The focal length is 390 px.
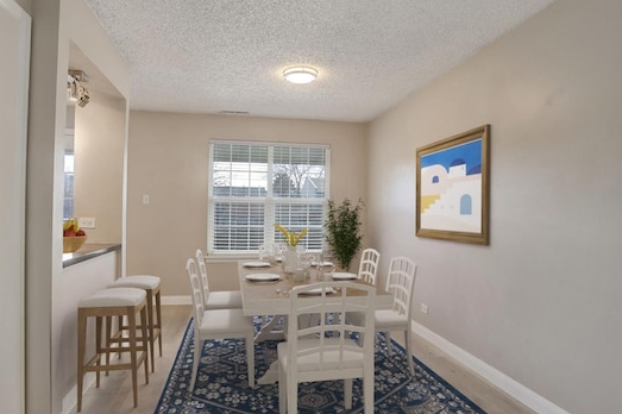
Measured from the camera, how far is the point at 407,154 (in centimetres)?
449

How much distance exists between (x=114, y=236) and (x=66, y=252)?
2.76 ft

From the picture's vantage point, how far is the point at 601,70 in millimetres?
2152

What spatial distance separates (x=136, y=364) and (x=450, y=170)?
9.70ft

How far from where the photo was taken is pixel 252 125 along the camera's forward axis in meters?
5.54

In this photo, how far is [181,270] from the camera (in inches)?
207

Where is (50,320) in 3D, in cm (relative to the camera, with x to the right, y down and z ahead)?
(-141, 62, 210)

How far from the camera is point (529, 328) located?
260cm

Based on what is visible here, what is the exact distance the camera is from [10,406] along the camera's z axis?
6.46ft

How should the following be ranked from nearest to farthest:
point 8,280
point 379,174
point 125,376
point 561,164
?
point 8,280, point 561,164, point 125,376, point 379,174

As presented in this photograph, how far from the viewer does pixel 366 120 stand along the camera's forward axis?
5710 mm

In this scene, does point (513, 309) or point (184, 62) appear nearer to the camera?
point (513, 309)

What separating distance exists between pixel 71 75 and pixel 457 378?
365cm

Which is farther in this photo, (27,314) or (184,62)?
(184,62)

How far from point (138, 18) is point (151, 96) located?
1997 millimetres

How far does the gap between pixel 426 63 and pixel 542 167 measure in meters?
1.48

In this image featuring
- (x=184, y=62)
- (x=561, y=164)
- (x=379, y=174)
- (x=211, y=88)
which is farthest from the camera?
(x=379, y=174)

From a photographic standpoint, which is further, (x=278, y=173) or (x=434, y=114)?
(x=278, y=173)

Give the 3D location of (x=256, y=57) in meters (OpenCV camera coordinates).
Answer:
(-0.48, -1.30, 3.42)

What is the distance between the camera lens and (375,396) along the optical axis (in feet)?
8.64

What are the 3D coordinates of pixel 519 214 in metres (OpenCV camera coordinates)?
(1.47, 0.06, 2.75)

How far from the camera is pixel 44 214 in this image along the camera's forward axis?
6.87 ft

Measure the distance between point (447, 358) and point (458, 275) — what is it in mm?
740
